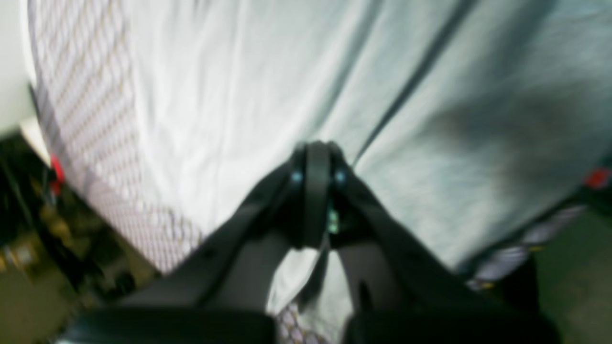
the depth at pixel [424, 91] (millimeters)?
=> It's roughly 140 millimeters from the lens.
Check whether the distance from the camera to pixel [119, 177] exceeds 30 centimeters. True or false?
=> True.
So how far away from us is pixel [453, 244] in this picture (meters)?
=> The depth is 0.167 meters.
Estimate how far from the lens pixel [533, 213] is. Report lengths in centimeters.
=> Looks like 13.6 centimeters.
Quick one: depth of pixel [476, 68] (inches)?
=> The depth is 4.9 inches.
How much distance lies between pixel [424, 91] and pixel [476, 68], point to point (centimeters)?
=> That's roughly 2.5 centimeters.
